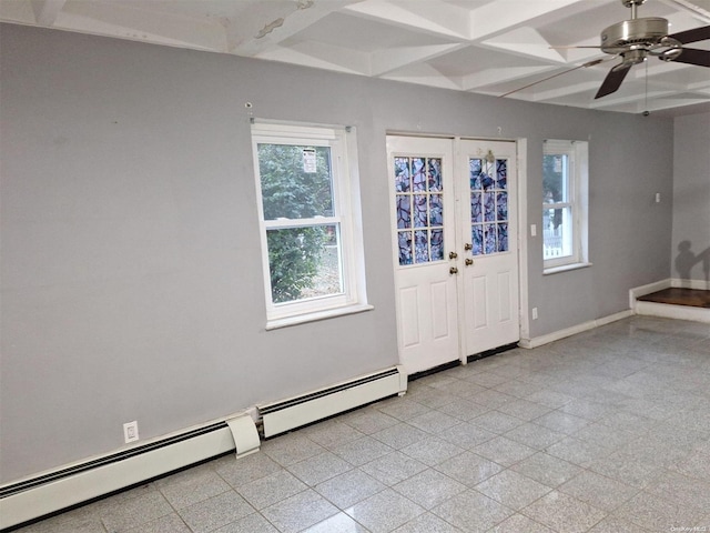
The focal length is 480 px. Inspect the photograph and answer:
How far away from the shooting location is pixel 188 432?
2789 mm

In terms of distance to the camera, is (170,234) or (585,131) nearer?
(170,234)

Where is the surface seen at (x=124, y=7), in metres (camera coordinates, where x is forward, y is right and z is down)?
(2.50, -1.20, -1.35)

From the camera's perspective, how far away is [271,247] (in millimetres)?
3252

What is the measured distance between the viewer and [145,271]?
2.65m

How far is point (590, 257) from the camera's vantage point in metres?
5.40

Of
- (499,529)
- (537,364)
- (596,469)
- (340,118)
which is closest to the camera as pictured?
(499,529)

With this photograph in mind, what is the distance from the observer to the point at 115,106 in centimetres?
252

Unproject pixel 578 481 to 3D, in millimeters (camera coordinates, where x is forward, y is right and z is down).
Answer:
(2459, 1149, 1103)

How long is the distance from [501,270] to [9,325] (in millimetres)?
3868

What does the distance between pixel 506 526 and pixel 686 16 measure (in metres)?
3.15

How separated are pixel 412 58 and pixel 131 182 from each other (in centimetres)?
196

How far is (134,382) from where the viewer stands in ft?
8.70

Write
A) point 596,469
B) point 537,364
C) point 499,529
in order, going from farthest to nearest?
1. point 537,364
2. point 596,469
3. point 499,529

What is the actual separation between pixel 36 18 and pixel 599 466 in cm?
362

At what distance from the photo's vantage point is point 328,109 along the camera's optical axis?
3.32 m

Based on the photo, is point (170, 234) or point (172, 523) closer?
point (172, 523)

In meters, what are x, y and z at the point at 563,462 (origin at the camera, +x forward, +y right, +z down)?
(2.65, 1.15, 1.08)

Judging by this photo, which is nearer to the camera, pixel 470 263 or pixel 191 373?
pixel 191 373

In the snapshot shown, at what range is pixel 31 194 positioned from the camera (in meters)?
2.32

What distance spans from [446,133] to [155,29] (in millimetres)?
2368

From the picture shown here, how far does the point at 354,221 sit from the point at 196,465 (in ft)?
6.33

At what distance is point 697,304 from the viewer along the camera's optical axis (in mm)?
5465
